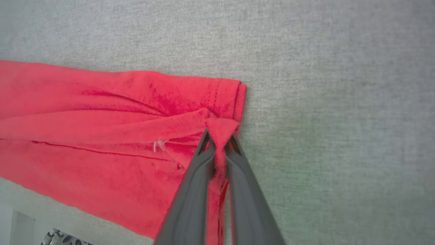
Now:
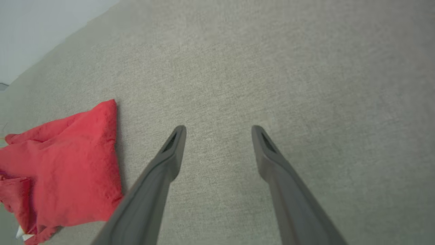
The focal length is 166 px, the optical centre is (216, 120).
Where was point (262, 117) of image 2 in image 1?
[395, 132]
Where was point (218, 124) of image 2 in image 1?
[313, 119]
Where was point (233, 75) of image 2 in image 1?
[362, 42]
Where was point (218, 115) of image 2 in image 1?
[318, 104]
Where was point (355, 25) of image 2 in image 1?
out of view
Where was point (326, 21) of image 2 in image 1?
out of view
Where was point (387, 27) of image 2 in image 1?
out of view
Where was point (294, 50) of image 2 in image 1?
out of view
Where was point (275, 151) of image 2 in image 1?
on the gripper
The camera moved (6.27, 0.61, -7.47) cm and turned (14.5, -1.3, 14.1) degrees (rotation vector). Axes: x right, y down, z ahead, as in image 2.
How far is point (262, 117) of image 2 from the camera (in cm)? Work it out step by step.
Same point in image 1: (395, 132)
Lens distortion: too large to triangulate
Depth ≈ 16.3 cm
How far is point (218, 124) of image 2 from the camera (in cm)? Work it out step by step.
Same point in image 1: (313, 119)
Lens distortion: small
Without the rotation = (313, 119) rotated by (-14.5, 1.3, -14.1) degrees = (321, 137)
Parallax in x = 321 − 218 = 103 px
Pixels from centre = 321 − 216 = 105 px
Depth = (focal length × move right − pixels from centre × move ahead) / parallax = (166 × 6.27 − 105 × (-7.47)) / 103 = (1040.82 − (-784.35)) / 103 = 1825.17 / 103 = 17.7 cm
